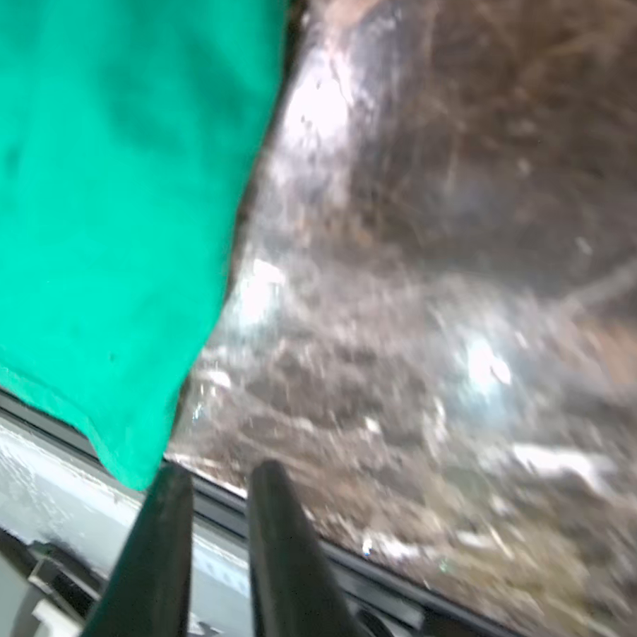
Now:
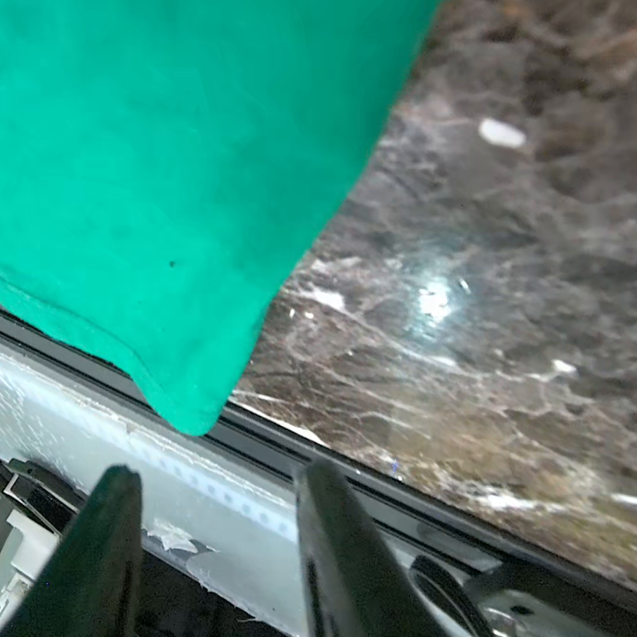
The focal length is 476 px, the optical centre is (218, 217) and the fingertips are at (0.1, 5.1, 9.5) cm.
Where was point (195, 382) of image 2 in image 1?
[131, 444]
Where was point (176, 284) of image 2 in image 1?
[117, 372]
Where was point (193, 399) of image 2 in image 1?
[131, 458]
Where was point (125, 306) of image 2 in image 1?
[81, 382]
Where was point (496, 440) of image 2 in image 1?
[366, 491]
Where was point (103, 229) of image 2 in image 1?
[58, 330]
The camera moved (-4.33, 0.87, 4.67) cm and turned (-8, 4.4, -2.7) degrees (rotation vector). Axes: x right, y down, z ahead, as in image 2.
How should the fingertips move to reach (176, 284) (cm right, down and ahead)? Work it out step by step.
Same point in image 1: (117, 372)
Lens distortion: small
With the camera's turn undone = (117, 372) rotated by (8, -4.4, 2.7) degrees = (77, 298)
Parallax in x = 77 - 176 = -99 px
Pixels from centre = 77 - 218 = -141 px
Depth = (focal length * move right - pixels from centre * move ahead) / parallax = (476 * (-4.33) - (-141) * 4.67) / (-99) = (-2061.08 - (-658.47)) / (-99) = -1402.61 / (-99) = 14.2 cm
Right of the camera = (x - centre x) * depth / focal length = (176 - 218) * 14.2 / 476 = -1.3 cm
Down from the camera = (y - centre y) * depth / focal length = (284 - 217) * 14.2 / 476 = 2.0 cm
Offset = (right, down, depth) - fingertips = (-1.3, 2.0, 14.2) - (0.1, 5.1, 9.5) = (-1.4, -3.1, 4.7) cm
Would closing now pinch that exact spot? no
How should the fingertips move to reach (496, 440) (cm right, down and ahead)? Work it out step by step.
Same point in image 1: (366, 491)
Lens distortion: small
With the camera's turn undone = (366, 491) rotated by (8, -4.4, 2.7) degrees = (308, 410)
Parallax in x = 308 - 496 = -188 px
Pixels from centre = 308 - 218 = 90 px
Depth = (focal length * move right - pixels from centre * move ahead) / parallax = (476 * (-4.33) - 90 * 4.67) / (-188) = (-2061.08 - 420.3) / (-188) = -2481.38 / (-188) = 13.2 cm
Right of the camera ~ 7.7 cm
Down from the camera ~ 5.8 cm
Offset = (right, down, depth) - fingertips = (7.7, 5.8, 13.2) - (0.1, 5.1, 9.5) = (7.6, 0.7, 3.7) cm
Would closing now pinch that exact spot? no
